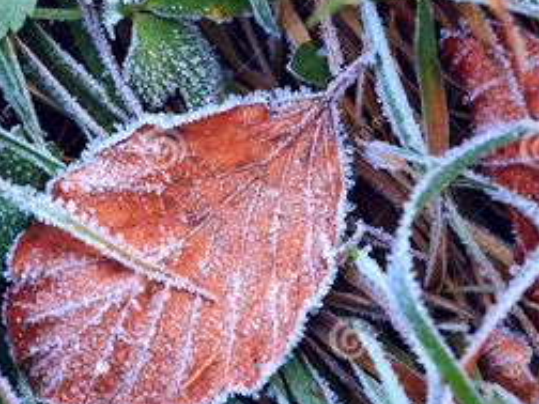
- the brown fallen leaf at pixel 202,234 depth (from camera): 27.2 cm
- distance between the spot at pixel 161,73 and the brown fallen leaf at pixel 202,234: 2.9 cm
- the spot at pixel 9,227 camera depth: 27.2 cm
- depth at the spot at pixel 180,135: 27.4 cm
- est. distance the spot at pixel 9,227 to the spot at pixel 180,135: 3.3 cm
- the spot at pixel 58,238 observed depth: 26.9 cm
